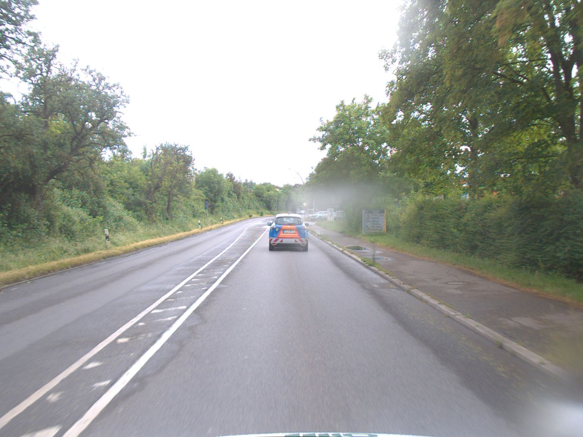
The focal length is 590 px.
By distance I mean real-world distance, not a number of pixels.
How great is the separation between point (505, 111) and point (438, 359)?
33.9 ft

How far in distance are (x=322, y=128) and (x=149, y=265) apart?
2782cm

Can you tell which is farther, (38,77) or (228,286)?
(38,77)

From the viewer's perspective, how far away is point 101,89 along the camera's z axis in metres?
26.3

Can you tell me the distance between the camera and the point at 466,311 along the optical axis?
8979 millimetres

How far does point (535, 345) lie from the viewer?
21.9ft

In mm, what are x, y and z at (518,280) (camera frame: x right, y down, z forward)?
(4835, 1260, 12452)

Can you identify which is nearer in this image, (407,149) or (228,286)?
(228,286)

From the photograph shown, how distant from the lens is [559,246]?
13.5 meters

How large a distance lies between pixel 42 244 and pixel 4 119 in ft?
18.4

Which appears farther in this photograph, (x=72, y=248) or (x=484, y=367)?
(x=72, y=248)

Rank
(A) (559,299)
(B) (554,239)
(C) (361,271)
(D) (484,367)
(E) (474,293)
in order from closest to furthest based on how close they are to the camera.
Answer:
(D) (484,367), (A) (559,299), (E) (474,293), (B) (554,239), (C) (361,271)

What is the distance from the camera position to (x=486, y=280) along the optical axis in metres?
12.8

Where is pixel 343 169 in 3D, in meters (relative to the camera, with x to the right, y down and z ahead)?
(4.12, -3.72, 46.86)

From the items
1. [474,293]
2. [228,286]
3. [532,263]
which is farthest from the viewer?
[532,263]

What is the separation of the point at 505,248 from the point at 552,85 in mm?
5931

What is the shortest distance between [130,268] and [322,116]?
1111 inches

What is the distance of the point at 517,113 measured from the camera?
15.1 m

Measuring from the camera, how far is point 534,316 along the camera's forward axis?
8.43m

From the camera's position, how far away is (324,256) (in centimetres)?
2168

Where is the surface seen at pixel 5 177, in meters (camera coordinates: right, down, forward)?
(-11.90, -1.61, 24.65)

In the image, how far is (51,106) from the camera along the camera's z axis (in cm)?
2436

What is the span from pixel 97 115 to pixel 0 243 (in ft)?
23.5
